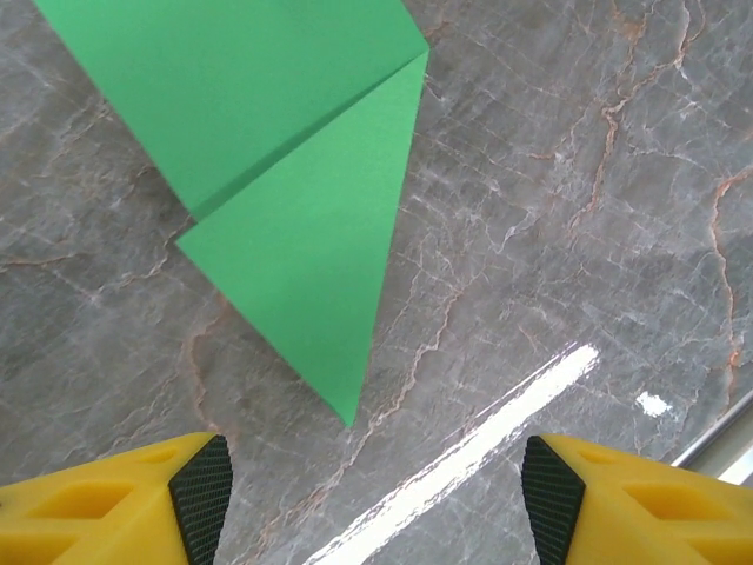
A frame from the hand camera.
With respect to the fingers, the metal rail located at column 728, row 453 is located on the right.
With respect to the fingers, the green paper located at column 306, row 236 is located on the left.
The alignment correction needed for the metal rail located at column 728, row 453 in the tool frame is 15.6 centimeters to the right and 8.4 centimeters down.
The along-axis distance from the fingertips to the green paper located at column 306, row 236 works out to 6.8 centimeters.
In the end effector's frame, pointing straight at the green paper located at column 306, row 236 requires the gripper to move up.
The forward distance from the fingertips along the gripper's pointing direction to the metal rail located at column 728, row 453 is 8.3 centimeters.
